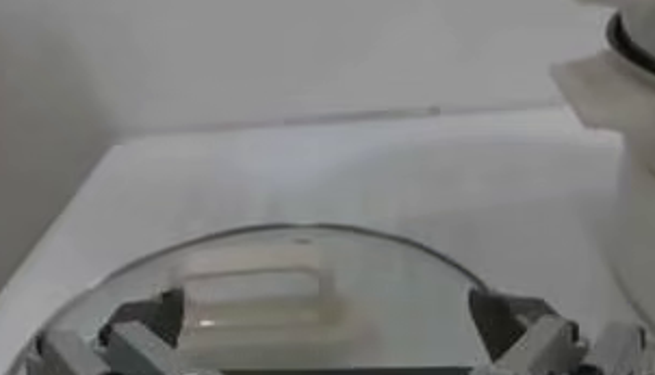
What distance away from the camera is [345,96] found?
0.697 metres

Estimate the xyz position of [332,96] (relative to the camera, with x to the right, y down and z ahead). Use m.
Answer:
(0.004, -0.090, 0.697)

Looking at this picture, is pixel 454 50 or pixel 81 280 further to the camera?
pixel 454 50

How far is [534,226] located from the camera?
502 millimetres

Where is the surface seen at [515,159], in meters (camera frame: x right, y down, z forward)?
(0.154, -0.024, 0.597)

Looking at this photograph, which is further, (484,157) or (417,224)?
(484,157)

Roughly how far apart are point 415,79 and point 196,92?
21.6 cm

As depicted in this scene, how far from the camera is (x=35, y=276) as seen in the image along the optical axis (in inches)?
19.32

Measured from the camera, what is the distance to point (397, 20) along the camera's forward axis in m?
0.661

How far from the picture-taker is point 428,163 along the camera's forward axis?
0.603 metres

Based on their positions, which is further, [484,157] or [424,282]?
[484,157]

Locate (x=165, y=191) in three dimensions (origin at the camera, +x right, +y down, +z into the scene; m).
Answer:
(-0.136, 0.003, 0.595)

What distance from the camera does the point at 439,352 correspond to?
38.9 cm

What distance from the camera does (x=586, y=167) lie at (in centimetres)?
57.0

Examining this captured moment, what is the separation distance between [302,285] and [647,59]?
0.201 metres

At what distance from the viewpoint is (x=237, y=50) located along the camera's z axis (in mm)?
679

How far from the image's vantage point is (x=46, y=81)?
69.7 centimetres

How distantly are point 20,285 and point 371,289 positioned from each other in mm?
241

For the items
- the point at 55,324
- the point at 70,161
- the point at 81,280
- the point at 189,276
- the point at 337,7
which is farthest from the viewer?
the point at 70,161

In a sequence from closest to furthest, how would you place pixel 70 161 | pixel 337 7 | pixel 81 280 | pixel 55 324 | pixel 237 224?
pixel 55 324
pixel 81 280
pixel 237 224
pixel 337 7
pixel 70 161

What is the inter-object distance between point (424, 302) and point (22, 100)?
1.597 ft

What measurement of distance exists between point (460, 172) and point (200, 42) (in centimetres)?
27.8

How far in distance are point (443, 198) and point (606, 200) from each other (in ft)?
0.377
